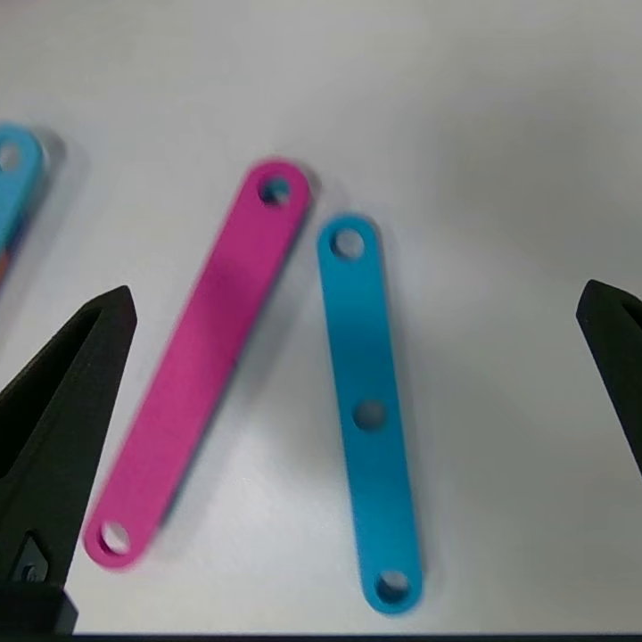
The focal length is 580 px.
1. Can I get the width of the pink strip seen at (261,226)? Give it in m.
0.021m
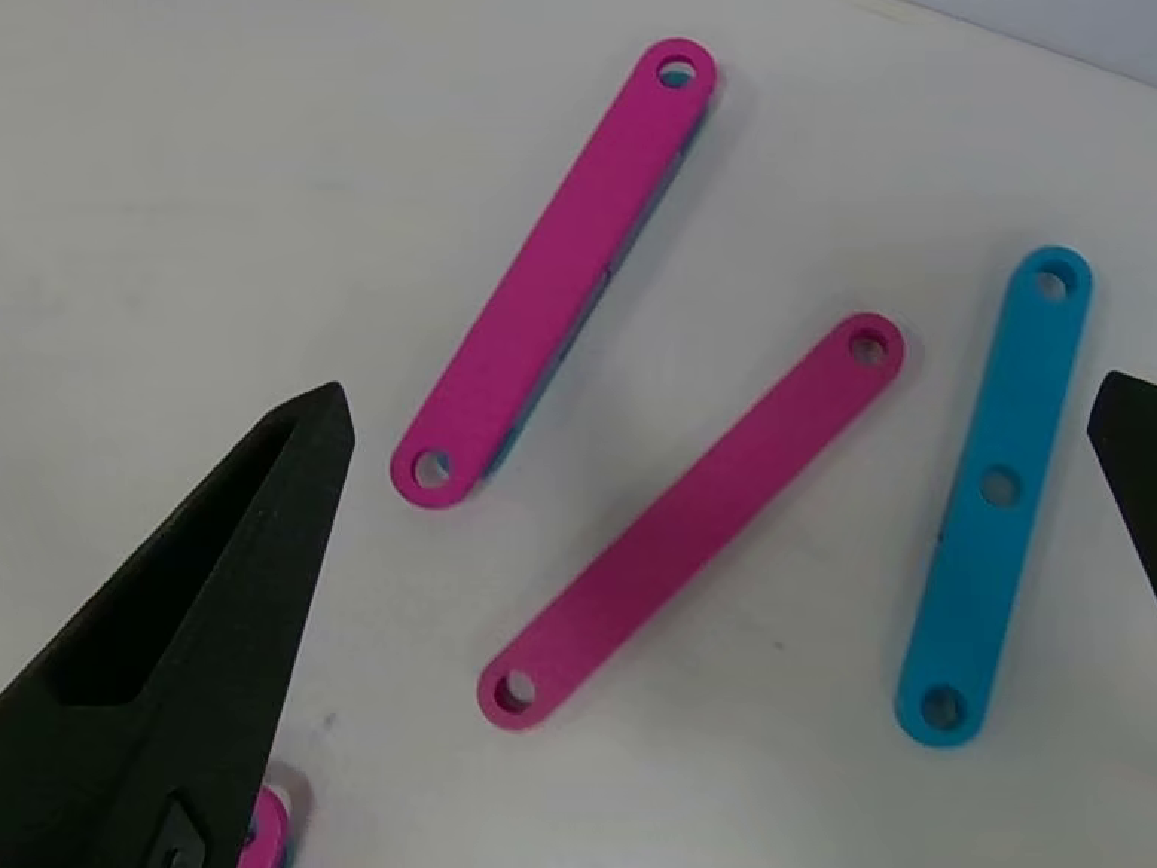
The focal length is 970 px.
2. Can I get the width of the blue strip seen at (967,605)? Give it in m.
0.019m
